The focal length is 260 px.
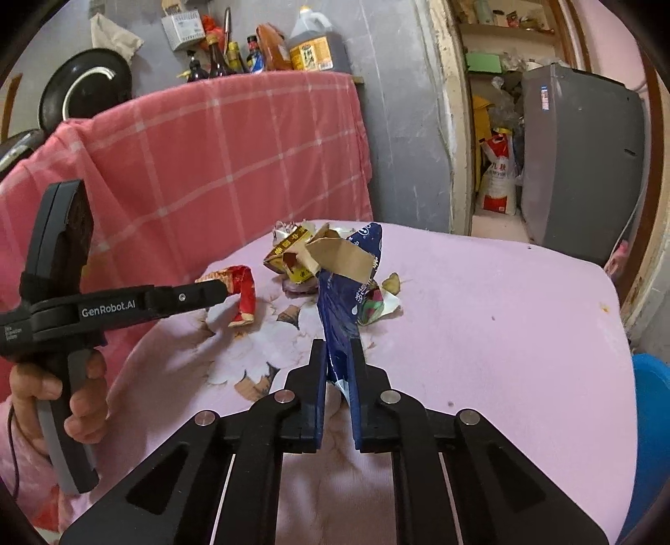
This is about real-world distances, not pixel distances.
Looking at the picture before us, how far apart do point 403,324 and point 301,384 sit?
0.112 m

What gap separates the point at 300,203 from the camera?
0.443 meters

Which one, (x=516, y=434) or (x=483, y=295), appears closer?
(x=516, y=434)

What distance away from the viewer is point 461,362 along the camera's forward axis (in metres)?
0.140

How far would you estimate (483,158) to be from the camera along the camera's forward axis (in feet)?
3.927

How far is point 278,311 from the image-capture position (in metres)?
0.218

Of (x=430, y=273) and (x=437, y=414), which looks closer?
(x=437, y=414)

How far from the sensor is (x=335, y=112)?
44.6cm

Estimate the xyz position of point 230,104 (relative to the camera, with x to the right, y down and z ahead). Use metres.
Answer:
(-0.133, -0.230, 0.260)

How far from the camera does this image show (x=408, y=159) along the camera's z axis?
0.607 meters

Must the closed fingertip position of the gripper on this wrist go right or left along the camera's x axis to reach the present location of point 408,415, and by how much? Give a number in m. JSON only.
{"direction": "right", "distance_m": 0.022}

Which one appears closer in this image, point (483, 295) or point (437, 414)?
point (437, 414)

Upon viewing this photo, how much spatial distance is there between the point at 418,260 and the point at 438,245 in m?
0.038

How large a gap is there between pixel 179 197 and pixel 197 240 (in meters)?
0.066

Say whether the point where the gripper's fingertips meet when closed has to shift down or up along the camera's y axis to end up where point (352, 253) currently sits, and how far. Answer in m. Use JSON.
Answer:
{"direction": "up", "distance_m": 0.050}

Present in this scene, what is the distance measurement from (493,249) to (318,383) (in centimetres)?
23.4

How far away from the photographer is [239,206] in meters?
0.342

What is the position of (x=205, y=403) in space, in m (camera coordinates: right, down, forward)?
(-0.089, 0.086, 0.150)

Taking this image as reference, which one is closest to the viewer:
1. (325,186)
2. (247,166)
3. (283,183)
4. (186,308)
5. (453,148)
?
(186,308)

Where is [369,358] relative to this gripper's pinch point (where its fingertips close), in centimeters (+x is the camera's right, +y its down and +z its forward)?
(2.3, 1.4, 3.0)

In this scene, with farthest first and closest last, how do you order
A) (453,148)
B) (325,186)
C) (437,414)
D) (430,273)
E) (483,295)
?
(453,148) > (325,186) > (430,273) > (483,295) > (437,414)

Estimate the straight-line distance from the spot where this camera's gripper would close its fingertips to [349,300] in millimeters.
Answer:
28

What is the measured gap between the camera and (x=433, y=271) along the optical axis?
0.223 m

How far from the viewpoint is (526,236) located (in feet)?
3.425

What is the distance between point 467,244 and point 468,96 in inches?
21.08

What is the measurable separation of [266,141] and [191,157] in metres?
0.128

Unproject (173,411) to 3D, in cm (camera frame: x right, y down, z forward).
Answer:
(-11.8, 9.8, 14.6)
